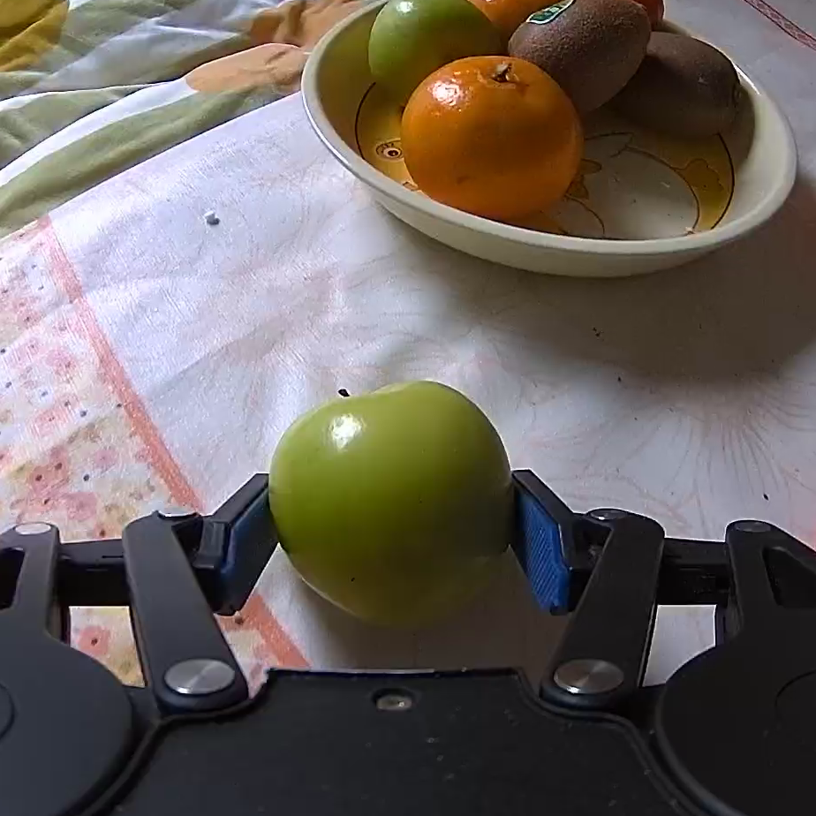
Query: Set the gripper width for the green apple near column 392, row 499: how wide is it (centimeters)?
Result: About 4.7 centimeters across.
